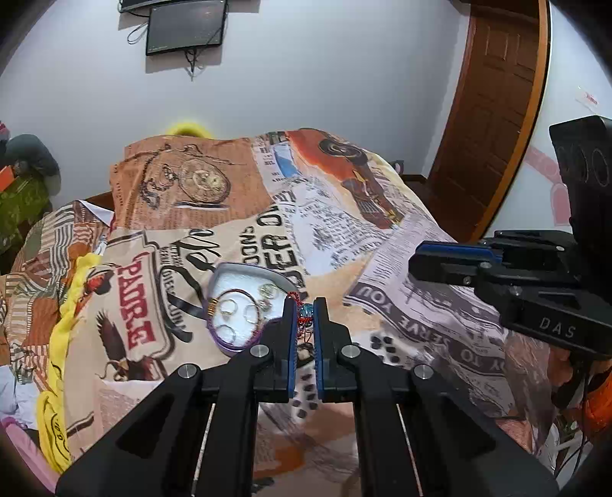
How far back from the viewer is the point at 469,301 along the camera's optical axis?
27.1 centimetres

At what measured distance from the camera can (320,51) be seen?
103.1cm

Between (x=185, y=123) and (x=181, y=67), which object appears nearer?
(x=181, y=67)

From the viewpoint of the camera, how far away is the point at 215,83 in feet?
3.158

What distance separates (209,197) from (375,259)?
1.222ft

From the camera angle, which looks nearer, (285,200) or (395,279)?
(395,279)

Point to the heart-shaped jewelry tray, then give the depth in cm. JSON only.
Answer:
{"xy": [229, 272], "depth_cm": 25.2}

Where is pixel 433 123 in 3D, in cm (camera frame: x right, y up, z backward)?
(116.6, 112.8, -171.3)

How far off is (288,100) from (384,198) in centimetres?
103.6

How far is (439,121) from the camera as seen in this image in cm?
169.9

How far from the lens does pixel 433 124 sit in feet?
5.641

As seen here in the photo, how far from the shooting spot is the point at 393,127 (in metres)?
1.609

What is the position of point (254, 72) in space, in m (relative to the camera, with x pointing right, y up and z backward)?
(-0.284, 0.951, -1.007)

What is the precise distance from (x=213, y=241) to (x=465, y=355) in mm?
373

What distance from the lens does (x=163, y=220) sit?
39.7 centimetres

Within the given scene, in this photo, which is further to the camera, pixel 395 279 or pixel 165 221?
pixel 165 221

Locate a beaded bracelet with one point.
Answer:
(305, 313)

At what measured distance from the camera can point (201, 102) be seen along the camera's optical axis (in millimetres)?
1003

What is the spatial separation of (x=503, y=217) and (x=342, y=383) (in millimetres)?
1369
